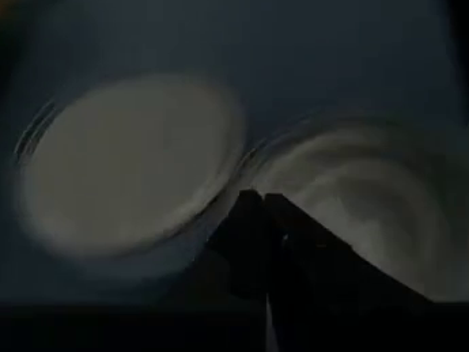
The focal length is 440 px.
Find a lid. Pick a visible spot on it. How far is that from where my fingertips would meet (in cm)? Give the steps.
Where the fingertips would meet: at (272, 216), depth ≈ 11.0 cm
Lid: at (129, 165), depth ≈ 15.2 cm
Ahead = object depth - fingertip depth = 15.2 - 11.0 = 4.2 cm
Right of the fingertips ≈ -4.5 cm
Down from the fingertips ≈ -1.0 cm
Distance = sqrt(ahead^2 + right^2 + down^2) = sqrt(4.2^2 + (-4.5)^2 + (-1.0)^2) = 6.2 cm
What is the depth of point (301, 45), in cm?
22.9
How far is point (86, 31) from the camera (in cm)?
26.5
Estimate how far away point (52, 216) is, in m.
0.142
